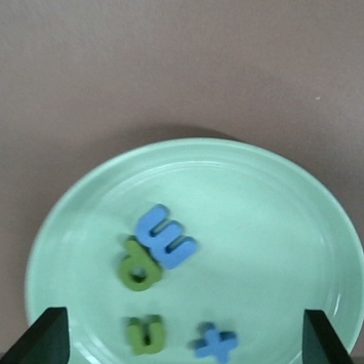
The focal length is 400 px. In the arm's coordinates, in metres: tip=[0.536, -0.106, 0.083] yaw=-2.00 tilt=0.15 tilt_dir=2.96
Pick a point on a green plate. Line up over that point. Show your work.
Green plate: at (289, 218)
Spot straight below the gripper: (188, 252)
Offset right in the image ≈ 0.062 m
Offset up in the image ≈ 0.018 m
Image right, in the arm's axes = (cos(yaw), sin(yaw)) = (cos(-2.00), sin(-2.00)) = (-0.416, -0.909)
Image up, in the arm's axes = (-sin(yaw), cos(yaw)) = (0.909, -0.416)
Move = offset right × image right + offset up × image up = 0.062 × (-0.416, -0.909) + 0.018 × (0.909, -0.416) = (-0.009, -0.064) m
Goal = tip + move = (0.536, -0.106) + (-0.009, -0.064) = (0.527, -0.170) m
Length of the move = √((-0.009)² + (-0.064)²) = 0.065 m
Lined up to begin with (within 0.02 m)? 0.065 ≥ 0.02, so no
